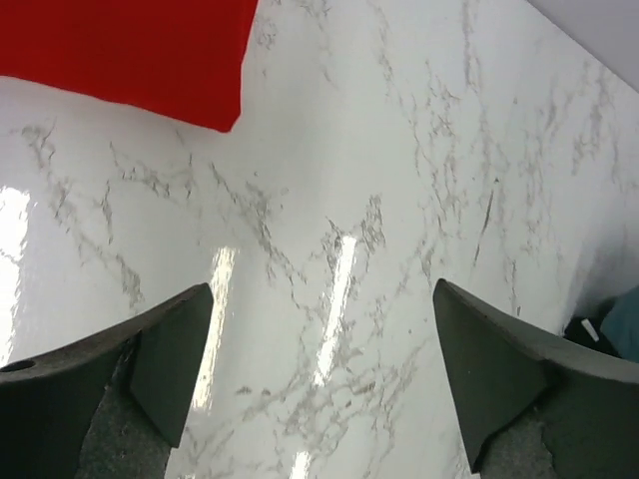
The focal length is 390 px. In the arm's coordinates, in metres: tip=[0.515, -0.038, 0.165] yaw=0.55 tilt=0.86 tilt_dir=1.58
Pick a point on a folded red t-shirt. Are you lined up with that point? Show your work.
Folded red t-shirt: pixel (121, 49)
Where the gripper would land if lowered vertically: (217, 237)
Error right in the picture ~ -0.051 m
Error up in the picture ~ 0.114 m
Picture right, in the arm's axes = (cos(yaw), sin(yaw)) = (cos(0.55), sin(0.55)) = (0.853, 0.523)
Picture up, in the arm's axes = (-sin(yaw), cos(yaw)) = (-0.523, 0.853)
Move = error right * picture right + error up * picture up = -0.051 * (0.853, 0.523) + 0.114 * (-0.523, 0.853) = (-0.103, 0.071) m
Target = tip + move = (0.515, -0.038) + (-0.103, 0.071) = (0.412, 0.033) m
Distance to move = sqrt((-0.103)**2 + 0.071**2) = 0.125 m
Lined up (within 0.02 m)? 0.125 >= 0.02, so no
